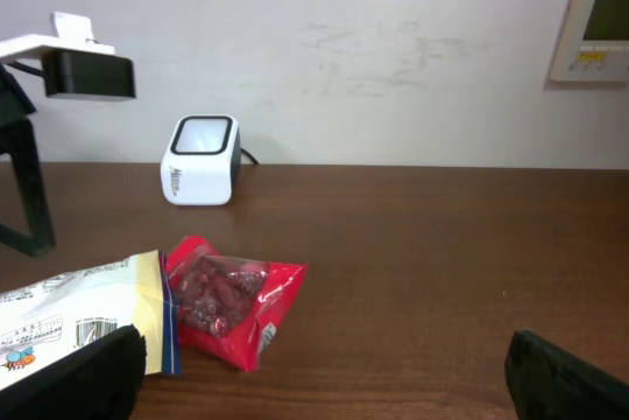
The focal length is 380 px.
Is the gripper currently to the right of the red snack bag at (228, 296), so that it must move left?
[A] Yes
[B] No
A
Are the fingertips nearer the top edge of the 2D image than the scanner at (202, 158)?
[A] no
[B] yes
A
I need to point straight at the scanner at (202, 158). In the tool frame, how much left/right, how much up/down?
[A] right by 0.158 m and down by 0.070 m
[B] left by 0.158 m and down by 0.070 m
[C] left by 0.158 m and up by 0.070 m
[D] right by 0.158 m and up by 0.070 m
B
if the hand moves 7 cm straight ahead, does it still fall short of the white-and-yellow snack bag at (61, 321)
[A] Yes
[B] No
A
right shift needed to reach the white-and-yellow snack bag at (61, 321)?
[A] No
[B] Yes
A
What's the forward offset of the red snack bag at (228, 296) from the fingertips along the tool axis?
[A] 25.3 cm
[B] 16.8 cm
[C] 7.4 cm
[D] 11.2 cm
B
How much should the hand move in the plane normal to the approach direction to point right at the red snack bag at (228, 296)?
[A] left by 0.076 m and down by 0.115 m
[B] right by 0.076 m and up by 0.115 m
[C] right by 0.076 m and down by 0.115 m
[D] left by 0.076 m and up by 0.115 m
A
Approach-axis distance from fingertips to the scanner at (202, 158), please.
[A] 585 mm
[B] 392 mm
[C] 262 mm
B
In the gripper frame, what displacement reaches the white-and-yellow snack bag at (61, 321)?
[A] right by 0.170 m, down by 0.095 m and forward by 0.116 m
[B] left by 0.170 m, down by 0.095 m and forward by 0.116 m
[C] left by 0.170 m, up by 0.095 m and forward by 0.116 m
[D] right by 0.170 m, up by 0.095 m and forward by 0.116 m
B
